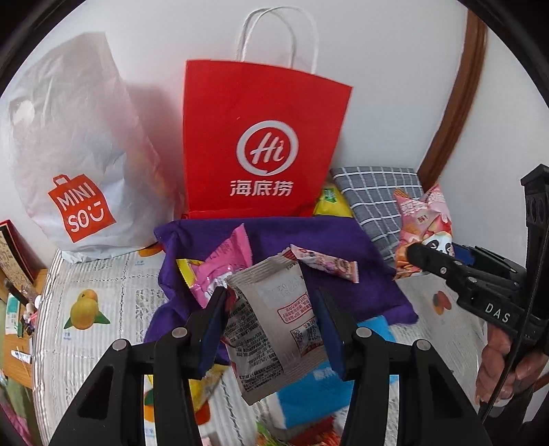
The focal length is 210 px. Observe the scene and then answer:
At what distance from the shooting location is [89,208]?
199 mm

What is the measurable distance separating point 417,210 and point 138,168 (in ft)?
0.99

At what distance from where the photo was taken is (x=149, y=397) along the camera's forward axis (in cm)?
15.3

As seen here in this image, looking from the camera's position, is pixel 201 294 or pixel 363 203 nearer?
pixel 201 294

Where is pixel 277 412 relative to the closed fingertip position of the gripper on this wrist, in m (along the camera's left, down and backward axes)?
(-0.008, 0.155, -0.041)

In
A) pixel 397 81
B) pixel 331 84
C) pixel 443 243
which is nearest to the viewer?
pixel 443 243

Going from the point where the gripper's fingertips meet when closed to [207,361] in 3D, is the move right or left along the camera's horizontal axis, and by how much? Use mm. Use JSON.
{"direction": "left", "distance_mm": 24}

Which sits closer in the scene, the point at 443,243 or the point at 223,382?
the point at 443,243

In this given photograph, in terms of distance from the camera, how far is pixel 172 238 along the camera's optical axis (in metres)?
0.28

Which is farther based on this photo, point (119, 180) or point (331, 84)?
point (331, 84)

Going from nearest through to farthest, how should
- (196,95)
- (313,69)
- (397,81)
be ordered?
1. (196,95)
2. (313,69)
3. (397,81)

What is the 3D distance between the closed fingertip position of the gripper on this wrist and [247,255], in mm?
134

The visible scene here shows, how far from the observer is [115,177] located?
18.9 centimetres

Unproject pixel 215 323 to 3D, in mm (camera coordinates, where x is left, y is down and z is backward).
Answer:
(24, 38, -86)

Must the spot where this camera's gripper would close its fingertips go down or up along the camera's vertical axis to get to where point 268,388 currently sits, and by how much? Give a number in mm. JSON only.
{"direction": "down", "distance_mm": 53}

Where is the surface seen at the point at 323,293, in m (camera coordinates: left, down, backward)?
(-0.028, 0.029, -0.104)

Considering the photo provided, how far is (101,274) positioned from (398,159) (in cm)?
73.2

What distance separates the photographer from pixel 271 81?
0.20m

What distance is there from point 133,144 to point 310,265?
294 millimetres

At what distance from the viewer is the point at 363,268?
13.39 inches

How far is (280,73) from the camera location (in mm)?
196

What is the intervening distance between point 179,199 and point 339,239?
0.30 metres

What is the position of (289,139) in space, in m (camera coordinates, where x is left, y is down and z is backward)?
(-0.027, -0.134, -0.265)

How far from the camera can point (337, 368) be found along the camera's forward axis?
6.7 centimetres

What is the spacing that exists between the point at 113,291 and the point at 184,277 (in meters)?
0.12

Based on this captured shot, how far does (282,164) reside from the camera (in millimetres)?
291

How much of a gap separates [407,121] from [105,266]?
731 millimetres
